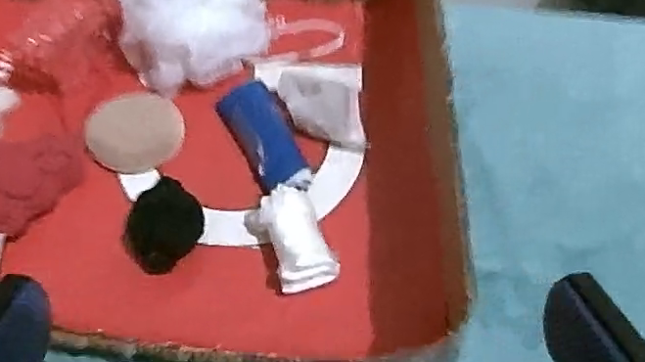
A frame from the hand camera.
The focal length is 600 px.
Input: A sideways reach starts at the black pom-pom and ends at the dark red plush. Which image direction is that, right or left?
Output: Left
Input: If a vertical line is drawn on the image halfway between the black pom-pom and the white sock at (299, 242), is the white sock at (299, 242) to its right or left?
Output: Right
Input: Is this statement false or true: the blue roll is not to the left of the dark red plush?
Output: True
